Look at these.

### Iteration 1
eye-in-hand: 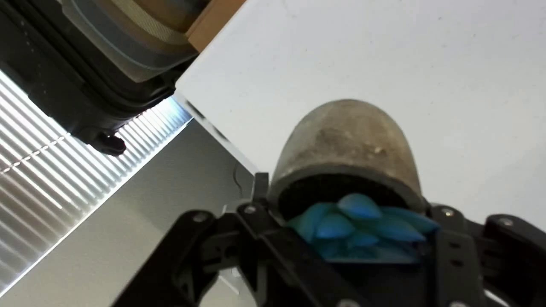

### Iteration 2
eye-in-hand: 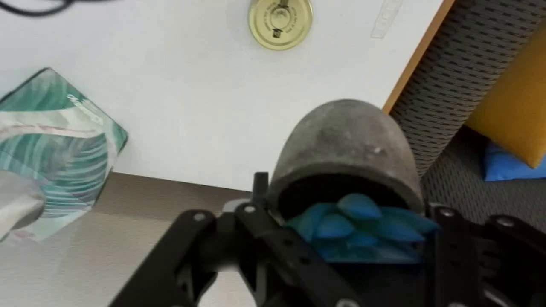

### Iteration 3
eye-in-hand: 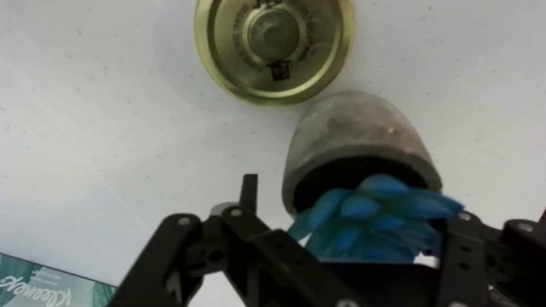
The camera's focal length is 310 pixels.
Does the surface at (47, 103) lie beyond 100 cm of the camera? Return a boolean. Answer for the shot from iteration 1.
False
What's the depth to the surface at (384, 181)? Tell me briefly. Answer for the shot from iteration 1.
The surface at (384, 181) sits 10.8 cm from the camera.
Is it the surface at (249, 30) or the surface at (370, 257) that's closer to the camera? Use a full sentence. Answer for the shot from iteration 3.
Out of the surface at (249, 30) and the surface at (370, 257), closest to the camera is the surface at (370, 257).
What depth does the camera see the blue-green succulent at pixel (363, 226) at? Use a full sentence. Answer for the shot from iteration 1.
From the lens, the blue-green succulent at pixel (363, 226) is about 10.3 cm away.
